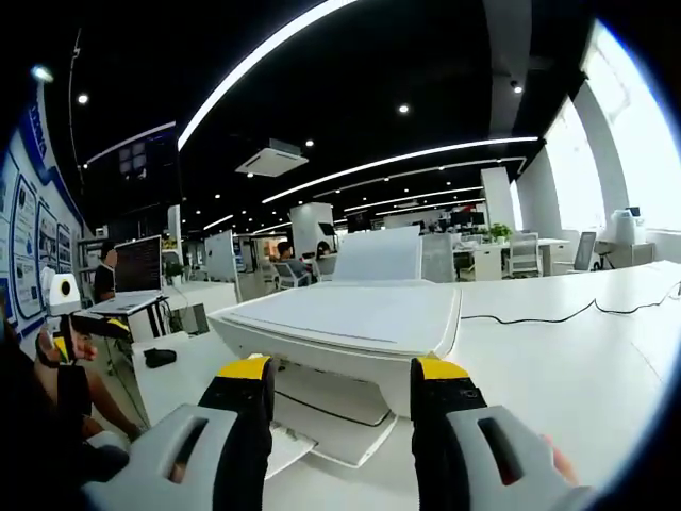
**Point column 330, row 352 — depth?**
0.209 metres.

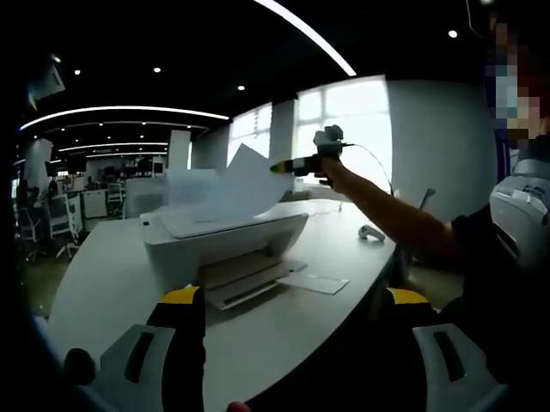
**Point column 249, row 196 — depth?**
0.416 metres.

